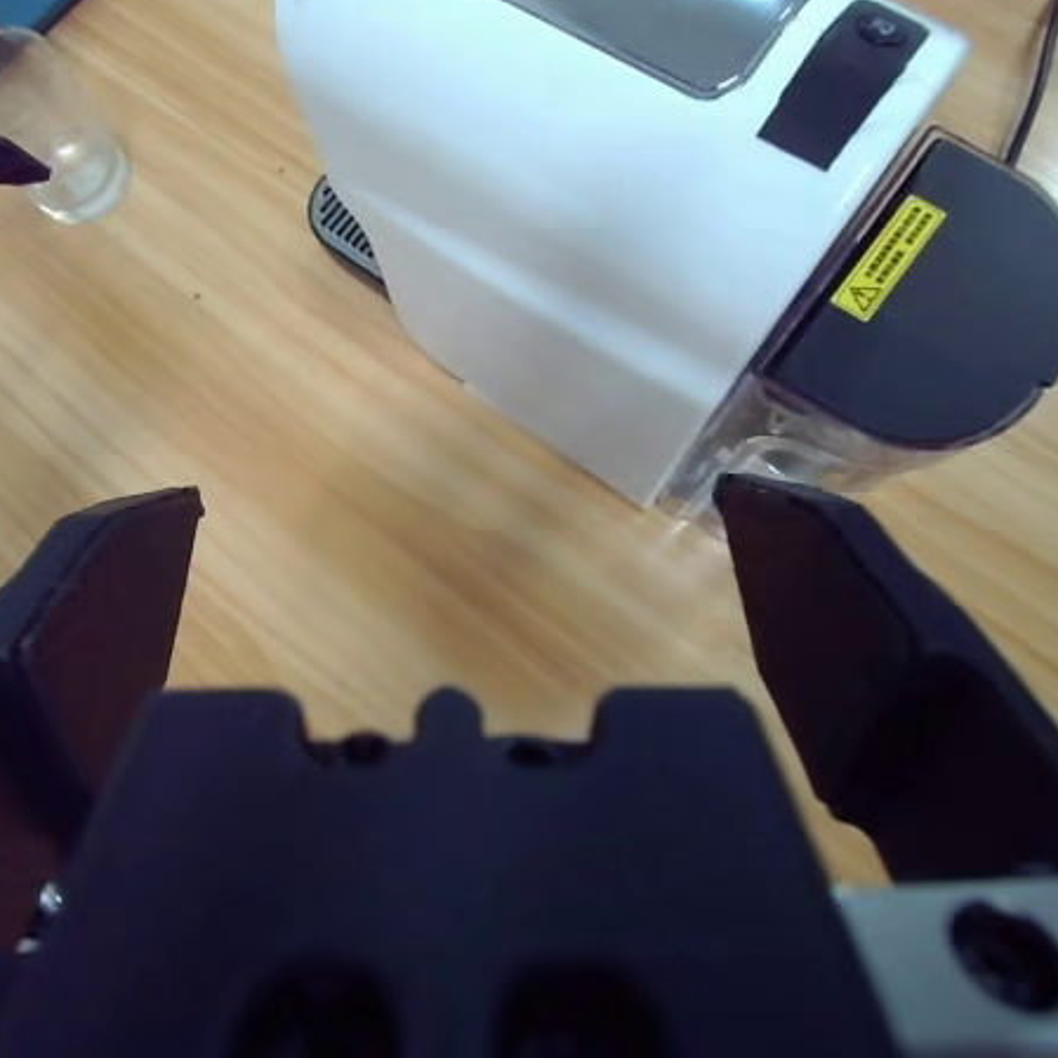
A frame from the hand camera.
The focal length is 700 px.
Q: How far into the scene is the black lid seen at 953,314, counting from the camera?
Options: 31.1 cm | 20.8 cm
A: 20.8 cm
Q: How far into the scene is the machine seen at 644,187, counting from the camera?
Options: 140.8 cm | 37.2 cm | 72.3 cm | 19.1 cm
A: 19.1 cm
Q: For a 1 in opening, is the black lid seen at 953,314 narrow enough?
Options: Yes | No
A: No
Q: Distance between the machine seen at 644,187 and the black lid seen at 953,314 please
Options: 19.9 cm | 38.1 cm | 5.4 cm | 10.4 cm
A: 10.4 cm
